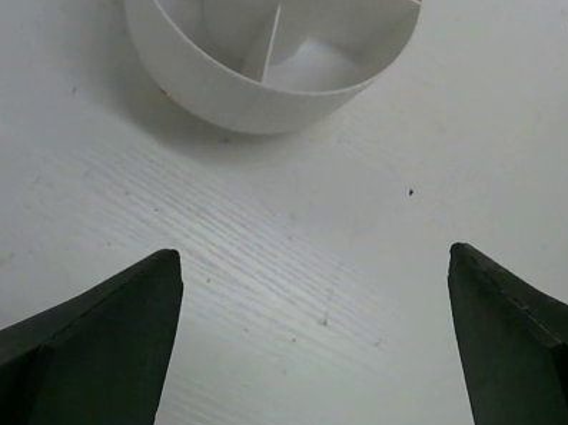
1. how far sideways is the white dish near (246, 96) from the tool tip
[cm] Round it.
left by 4 cm
2. In this picture, how far from the camera is the white dish near (246, 96)? [cm] Round it.
27 cm
